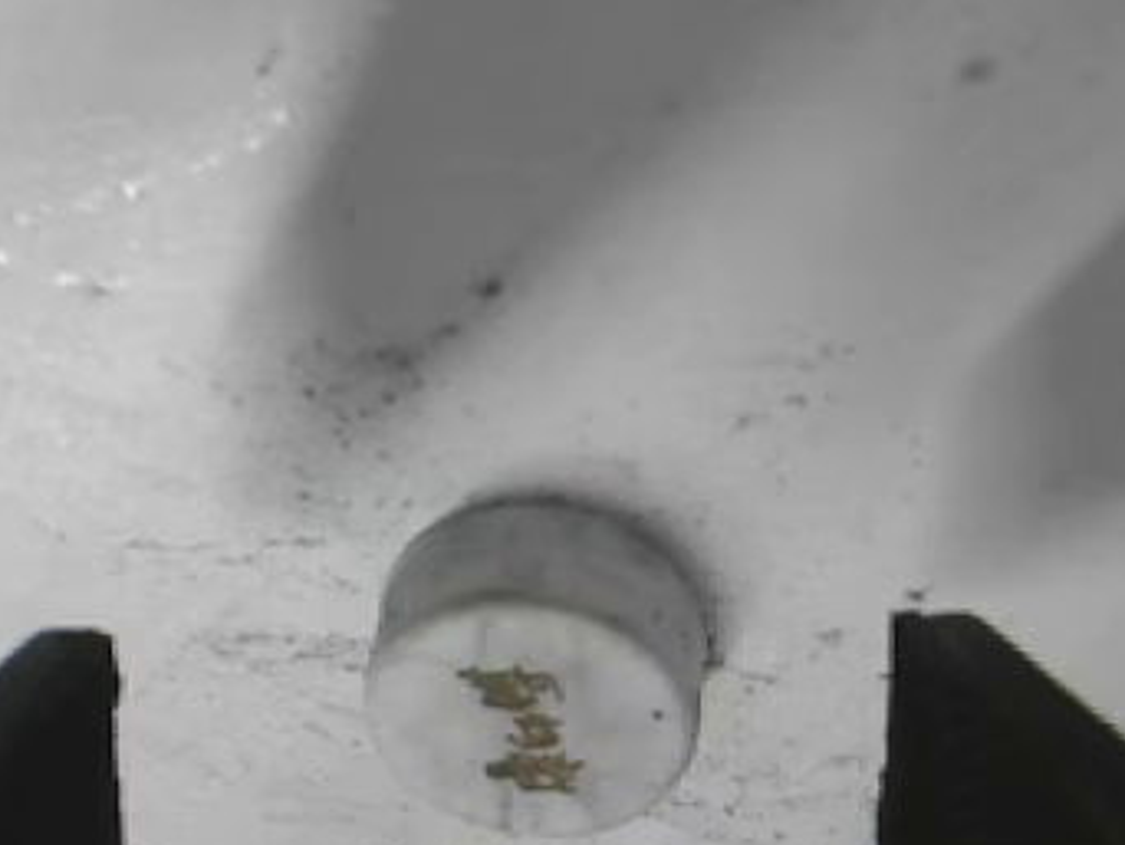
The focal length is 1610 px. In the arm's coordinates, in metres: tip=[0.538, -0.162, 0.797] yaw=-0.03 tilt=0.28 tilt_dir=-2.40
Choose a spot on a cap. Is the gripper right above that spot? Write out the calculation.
Cap: at (544, 662)
Spot straight below the gripper: (532, 638)
Offset right in the picture ≈ 0.001 m
Offset up in the picture ≈ -0.002 m
Picture right, in the arm's axes = (cos(yaw), sin(yaw)) = (cos(-0.03), sin(-0.03)) = (1.000, -0.030)
Picture up, in the arm's axes = (-sin(yaw), cos(yaw)) = (0.030, 1.000)
Move = offset right × picture right + offset up × picture up = 0.001 × (1.000, -0.030) + (-0.002) × (0.030, 1.000) = (0.001, -0.002) m
Target = tip + move = (0.538, -0.162) + (0.001, -0.002) = (0.539, -0.164) m
Length of the move = √(0.001² + (-0.002)²) = 0.002 m
Lined up (within 0.02 m)? 0.002 < 0.02, so yes
